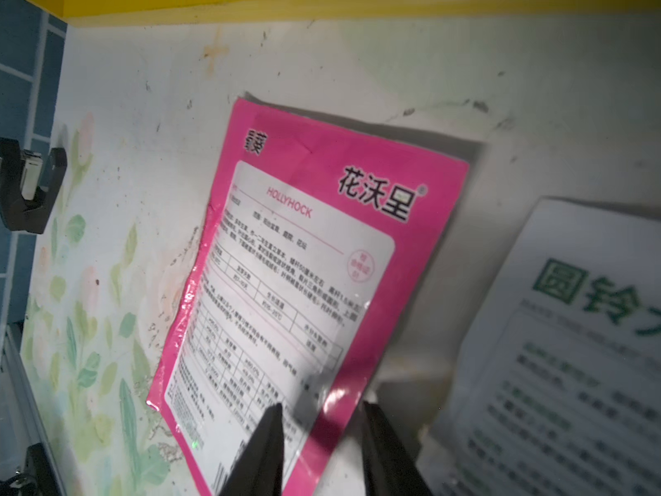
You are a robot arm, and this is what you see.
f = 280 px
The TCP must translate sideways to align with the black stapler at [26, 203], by 11.9 inches to the left.
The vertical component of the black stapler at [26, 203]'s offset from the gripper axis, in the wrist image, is 0.2 inches up.
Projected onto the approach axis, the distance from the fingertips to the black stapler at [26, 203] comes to 8.5 inches.
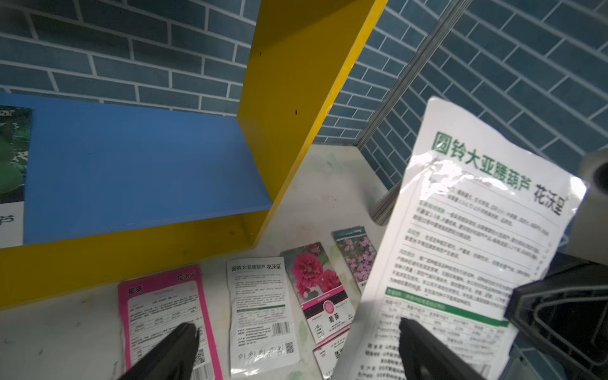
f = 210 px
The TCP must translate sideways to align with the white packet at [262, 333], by 2.2 inches to the left.
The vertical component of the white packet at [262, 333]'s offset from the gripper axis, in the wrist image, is 9.9 inches down.
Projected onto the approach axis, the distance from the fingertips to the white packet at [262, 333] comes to 6.4 inches.
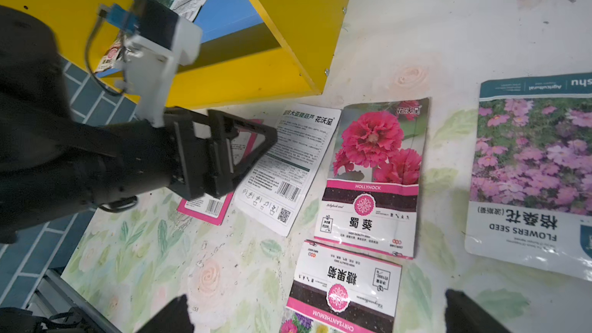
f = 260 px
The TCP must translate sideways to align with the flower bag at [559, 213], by 7.6 inches to the right.
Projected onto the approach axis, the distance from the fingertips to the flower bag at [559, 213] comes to 4.0 inches.
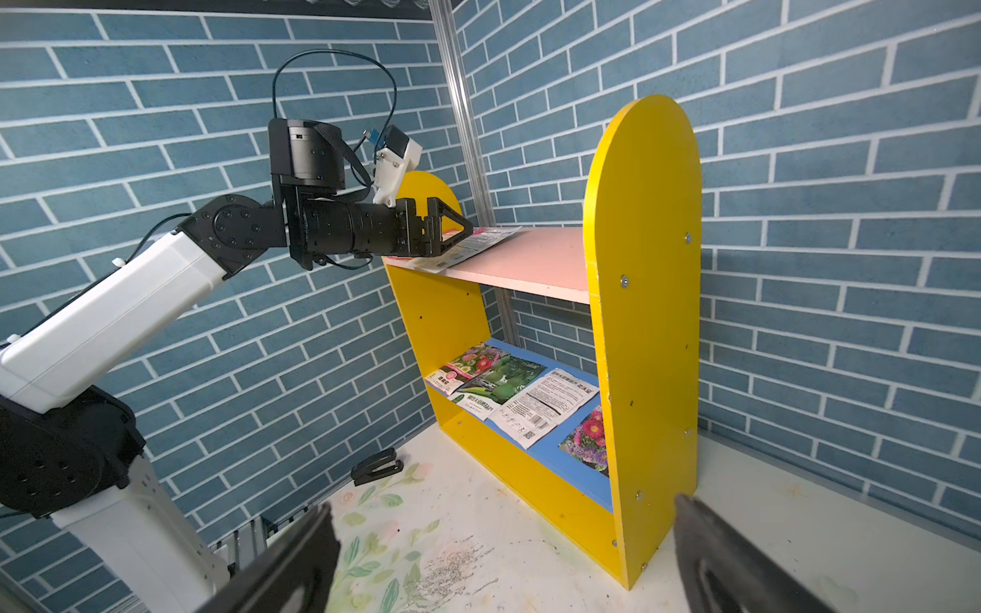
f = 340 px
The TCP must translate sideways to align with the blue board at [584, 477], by 4.6 inches to the right.
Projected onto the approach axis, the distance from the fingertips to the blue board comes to 10.3 inches.
